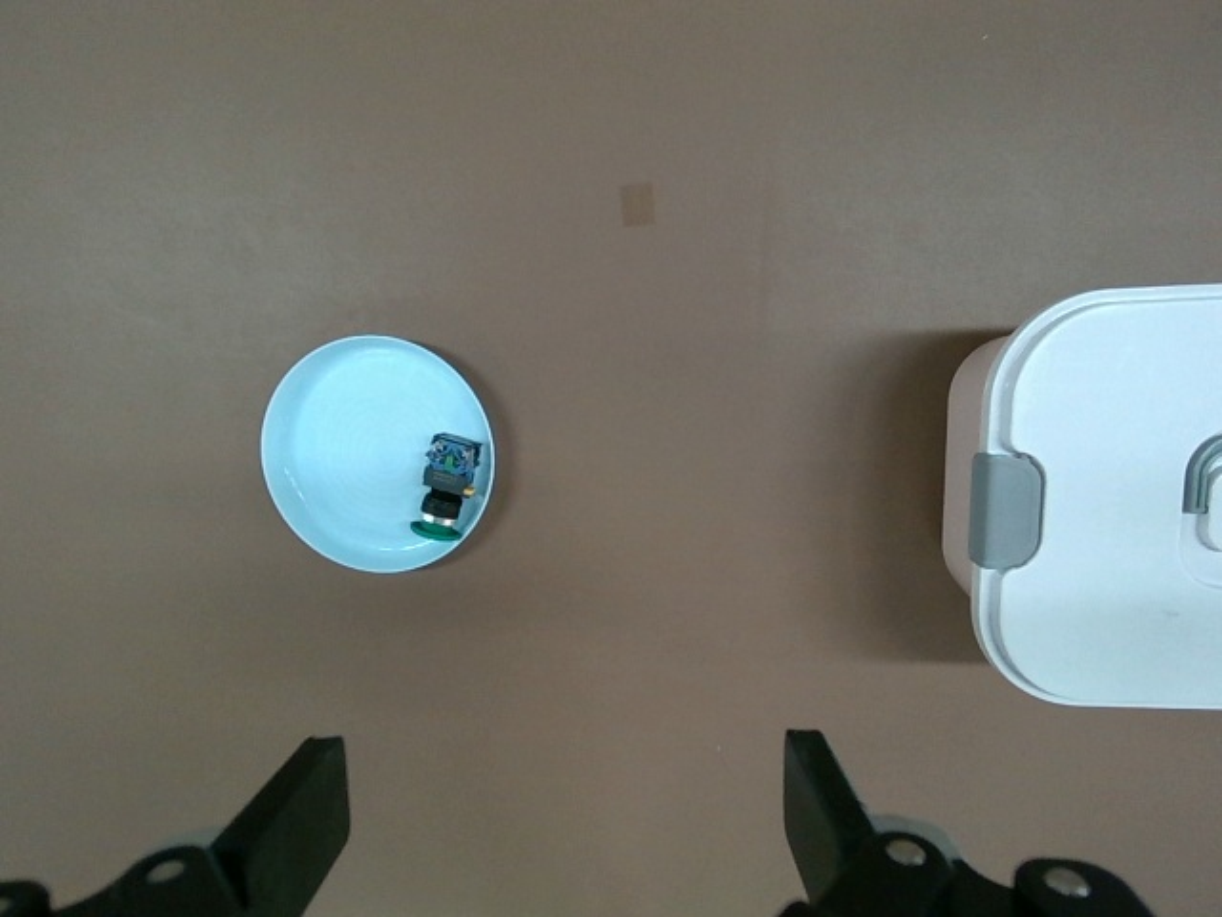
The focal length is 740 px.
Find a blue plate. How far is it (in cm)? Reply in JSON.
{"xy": [354, 415], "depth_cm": 58.4}
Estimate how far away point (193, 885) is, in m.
0.099
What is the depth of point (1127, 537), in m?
0.402
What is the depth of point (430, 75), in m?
0.541
